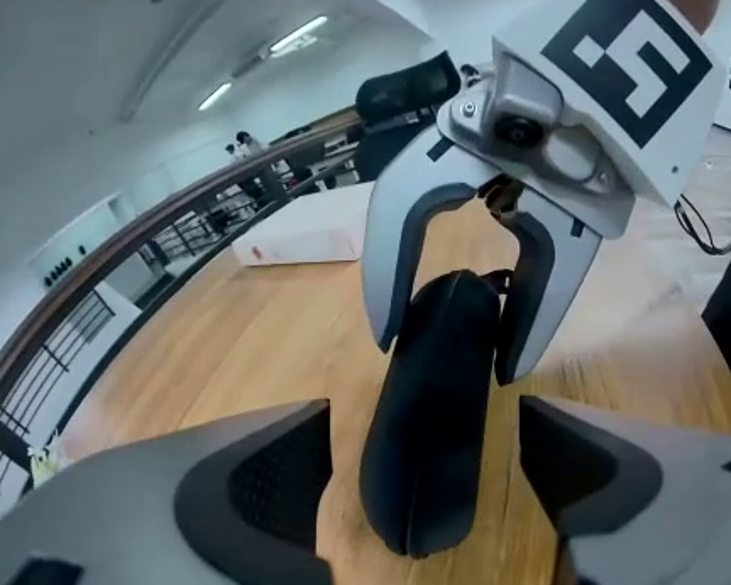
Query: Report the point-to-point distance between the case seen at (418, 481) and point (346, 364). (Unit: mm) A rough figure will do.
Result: Best guess: 162 millimetres.
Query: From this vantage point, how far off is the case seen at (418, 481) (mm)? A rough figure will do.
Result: The case seen at (418, 481) sits about 94 millimetres away.
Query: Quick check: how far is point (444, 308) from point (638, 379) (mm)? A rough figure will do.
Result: Best guess: 162 millimetres.
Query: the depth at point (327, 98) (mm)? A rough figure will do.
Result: 4135 millimetres, roughly.
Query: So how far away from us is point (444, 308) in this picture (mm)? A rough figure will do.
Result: Roughly 124 millimetres.
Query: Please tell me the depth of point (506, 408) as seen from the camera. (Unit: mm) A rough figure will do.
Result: Maybe 154 millimetres.
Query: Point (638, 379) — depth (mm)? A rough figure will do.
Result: Roughly 113 millimetres from the viewpoint.
